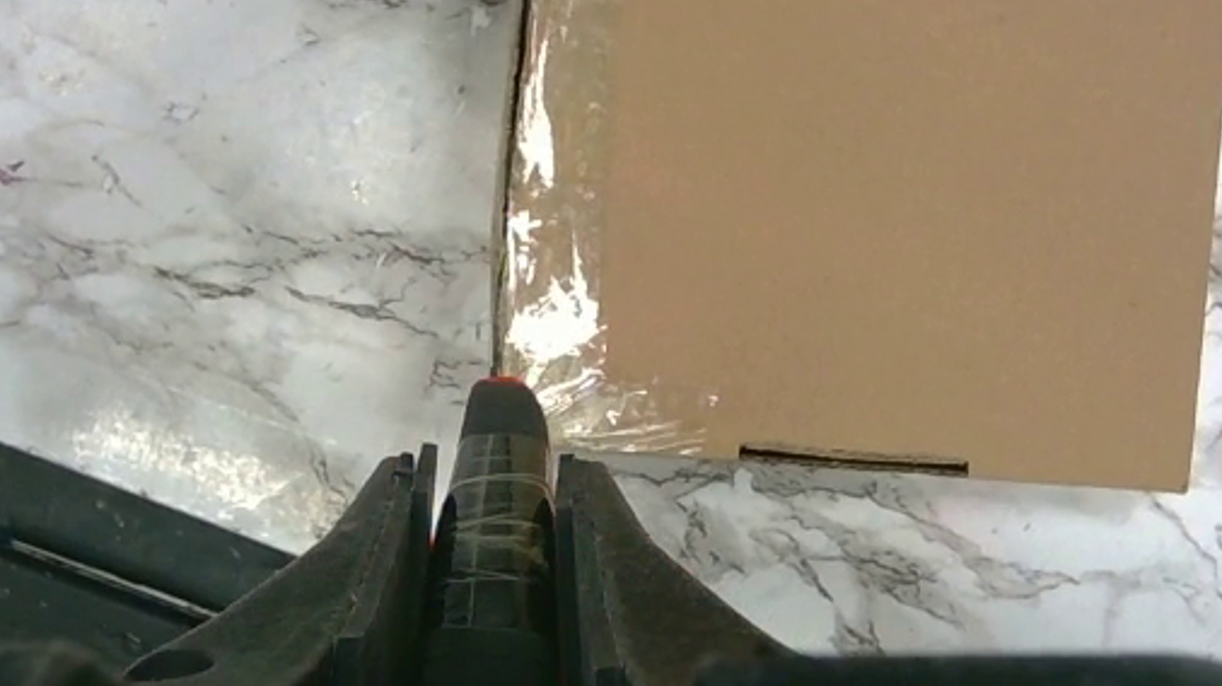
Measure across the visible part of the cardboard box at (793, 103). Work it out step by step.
Real size ≈ 17.8 cm
Edge pixels: (517, 83), (1218, 135)
Size in the image = √((1218 − 517)² + (135 − 83)²) = 703 px
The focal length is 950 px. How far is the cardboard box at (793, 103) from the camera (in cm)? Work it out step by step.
Distance from the camera = focal length × real size ÷ size in the image = 950 × 17.8 ÷ 703 = 24.1 cm
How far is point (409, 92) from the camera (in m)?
0.292
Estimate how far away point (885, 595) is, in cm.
30.5
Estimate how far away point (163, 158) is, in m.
0.288
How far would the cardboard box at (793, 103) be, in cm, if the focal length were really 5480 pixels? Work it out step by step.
Distance from the camera = focal length × real size ÷ size in the image = 5480 × 17.8 ÷ 703 = 138.8 cm
